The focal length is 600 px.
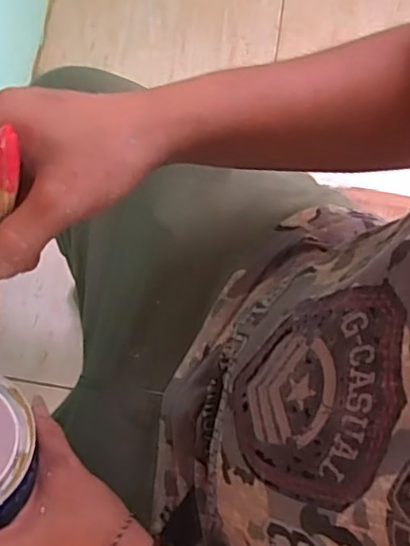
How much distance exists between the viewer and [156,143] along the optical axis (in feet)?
0.983

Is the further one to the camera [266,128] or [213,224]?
[213,224]

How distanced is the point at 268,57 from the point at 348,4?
0.164 meters

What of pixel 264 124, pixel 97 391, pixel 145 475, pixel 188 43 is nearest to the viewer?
pixel 264 124

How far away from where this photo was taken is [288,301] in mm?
354

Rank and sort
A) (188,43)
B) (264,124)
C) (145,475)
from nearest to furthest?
1. (264,124)
2. (145,475)
3. (188,43)

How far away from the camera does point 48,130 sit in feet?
0.923

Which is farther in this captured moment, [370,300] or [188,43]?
[188,43]

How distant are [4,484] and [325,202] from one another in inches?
12.28

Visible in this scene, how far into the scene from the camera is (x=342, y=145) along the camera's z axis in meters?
0.349

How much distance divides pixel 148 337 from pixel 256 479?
18.0 centimetres

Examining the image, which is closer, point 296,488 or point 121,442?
point 296,488

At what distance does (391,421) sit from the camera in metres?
0.246

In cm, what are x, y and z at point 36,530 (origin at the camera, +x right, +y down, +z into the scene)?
(-9.7, 14.8, 33.0)

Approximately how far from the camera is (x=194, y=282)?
17.89 inches

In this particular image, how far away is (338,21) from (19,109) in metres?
0.923

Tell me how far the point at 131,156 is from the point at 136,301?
185 mm

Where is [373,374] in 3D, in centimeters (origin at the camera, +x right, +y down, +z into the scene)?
(7.1, 4.4, 26.2)

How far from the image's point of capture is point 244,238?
0.460 meters

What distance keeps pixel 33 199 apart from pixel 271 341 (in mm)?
148

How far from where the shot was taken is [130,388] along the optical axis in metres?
0.453

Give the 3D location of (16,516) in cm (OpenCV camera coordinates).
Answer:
(-10.9, 14.1, 33.2)

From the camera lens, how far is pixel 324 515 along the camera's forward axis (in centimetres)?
25.0
